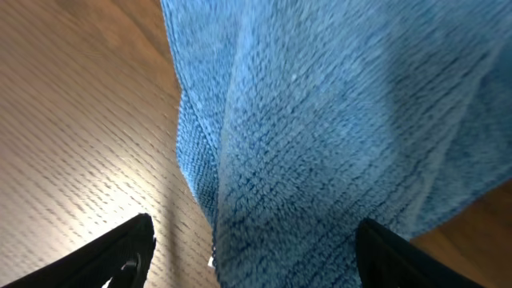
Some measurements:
Distance the end effector must still advance to come level with the cloth @ [346, 127] (centimetres)? Use a full sentence.
=> The remaining forward travel before the fingers are even with the cloth @ [346, 127] is 4.7 centimetres.
If the gripper were to line up with the cloth @ [346, 127], would it shift left or right? Use a full sentence.
=> In the photo, the cloth @ [346, 127] is found to the right of the gripper.
In the end effector's frame, what's the up/down move from the current aim to the cloth @ [346, 127] (centimetres)? Use a full sentence.
=> The TCP, moving up or down in the tool frame to center on the cloth @ [346, 127], needs to go 2.5 centimetres up.
